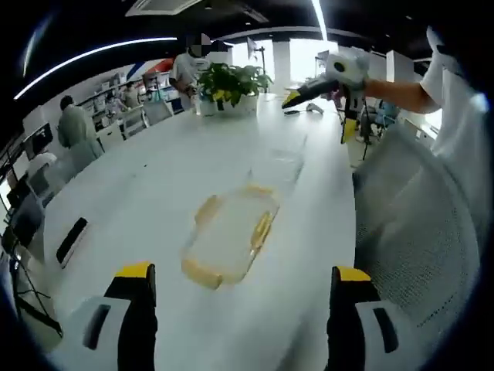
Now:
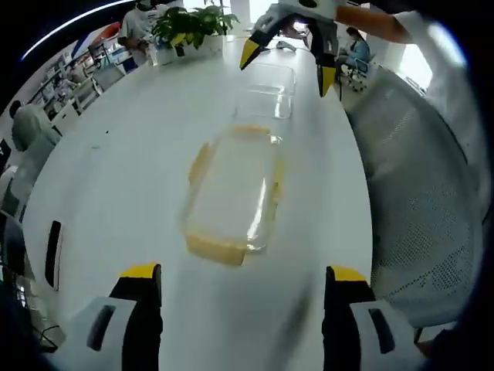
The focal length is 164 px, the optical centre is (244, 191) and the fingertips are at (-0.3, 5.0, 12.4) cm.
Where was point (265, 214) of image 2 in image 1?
[249, 255]
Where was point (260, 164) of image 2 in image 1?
[256, 217]
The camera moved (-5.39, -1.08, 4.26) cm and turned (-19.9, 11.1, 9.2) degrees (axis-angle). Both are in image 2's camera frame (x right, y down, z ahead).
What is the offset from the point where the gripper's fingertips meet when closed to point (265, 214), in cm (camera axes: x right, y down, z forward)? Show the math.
Match in image 1: (249, 255)
Lens distortion: small
With the camera's turn undone = (249, 255) rotated by (19.9, -11.1, -9.2) degrees = (223, 196)
Parallax in x = 223 - 265 = -42 px
Pixels from centre = 223 - 244 = -21 px
Depth = (focal length * move right - pixels from centre * move ahead) / parallax = (164 * (-5.39) - (-21) * 4.26) / (-42) = (-883.96 - (-89.46)) / (-42) = -794.5 / (-42) = 18.9 cm
Right of the camera = (x - centre x) * depth / focal length = (265 - 244) * 18.9 / 164 = 2.4 cm
Down from the camera = (y - centre y) * depth / focal length = (214 - 191) * 18.9 / 164 = 2.7 cm
From the fingertips = (right, down, depth) - fingertips = (2.4, 2.7, 18.9) - (-0.3, 5.0, 12.4) = (2.7, -2.3, 6.5) cm
Between the fingers? no
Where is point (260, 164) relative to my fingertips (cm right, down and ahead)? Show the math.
Match in image 1: (256, 217)
Lens distortion: small
With the camera's turn undone = (256, 217) rotated by (19.9, -11.1, -9.2) degrees = (223, 160)
Parallax in x = 223 - 260 = -37 px
Pixels from centre = 223 - 244 = -21 px
Depth = (focal length * move right - pixels from centre * move ahead) / parallax = (164 * (-5.39) - (-21) * 4.26) / (-37) = (-883.96 - (-89.46)) / (-37) = -794.5 / (-37) = 21.5 cm
Right of the camera = (x - centre x) * depth / focal length = (260 - 244) * 21.5 / 164 = 2.1 cm
Down from the camera = (y - centre y) * depth / focal length = (164 - 191) * 21.5 / 164 = -3.5 cm
From the fingertips = (right, down, depth) - fingertips = (2.1, -3.5, 21.5) - (-0.3, 5.0, 12.4) = (2.4, -8.5, 9.1) cm
Between the fingers? no
